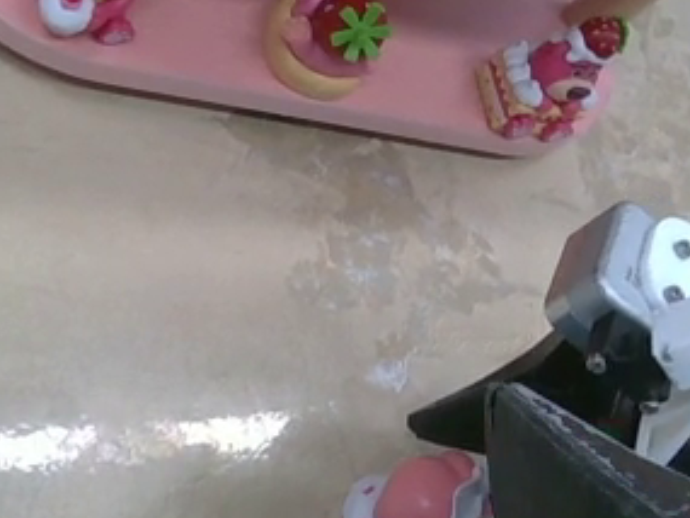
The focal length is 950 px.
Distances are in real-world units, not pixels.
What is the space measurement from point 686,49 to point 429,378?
349mm

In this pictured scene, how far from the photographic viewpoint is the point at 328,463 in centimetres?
40.9

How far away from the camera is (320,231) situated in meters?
0.453

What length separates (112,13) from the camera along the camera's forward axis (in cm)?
38.0

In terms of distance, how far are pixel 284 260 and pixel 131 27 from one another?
12.4 cm

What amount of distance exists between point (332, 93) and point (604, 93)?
193 mm

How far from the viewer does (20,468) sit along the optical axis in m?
0.343

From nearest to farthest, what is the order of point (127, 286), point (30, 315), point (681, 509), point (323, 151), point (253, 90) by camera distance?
point (681, 509) < point (30, 315) < point (127, 286) < point (253, 90) < point (323, 151)

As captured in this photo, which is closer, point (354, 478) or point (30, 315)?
point (30, 315)

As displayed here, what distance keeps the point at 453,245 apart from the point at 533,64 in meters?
0.098

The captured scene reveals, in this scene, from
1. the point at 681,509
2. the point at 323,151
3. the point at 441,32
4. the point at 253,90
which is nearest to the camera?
the point at 681,509

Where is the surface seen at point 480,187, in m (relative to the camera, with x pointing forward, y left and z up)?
(0.517, -0.072, 0.039)

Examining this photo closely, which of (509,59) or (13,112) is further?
(509,59)

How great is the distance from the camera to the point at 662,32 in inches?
25.87

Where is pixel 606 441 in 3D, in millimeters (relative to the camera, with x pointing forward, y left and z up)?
(122, -33, -23)

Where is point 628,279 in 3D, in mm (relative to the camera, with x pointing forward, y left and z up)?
(262, -76, -5)

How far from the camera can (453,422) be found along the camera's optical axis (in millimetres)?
401

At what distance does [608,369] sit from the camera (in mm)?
267

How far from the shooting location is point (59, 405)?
1.178ft

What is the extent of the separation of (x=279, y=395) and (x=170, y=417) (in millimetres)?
51

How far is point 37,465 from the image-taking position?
34.6 cm

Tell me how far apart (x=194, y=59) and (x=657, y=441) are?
25.1cm
